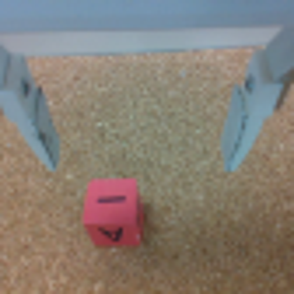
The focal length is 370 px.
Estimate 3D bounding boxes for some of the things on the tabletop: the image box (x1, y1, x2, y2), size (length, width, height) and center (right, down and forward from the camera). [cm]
1. red cube: [84, 178, 144, 245], [3.6, 3.5, 3.6], [-2.2, 4.7, 26.0] cm

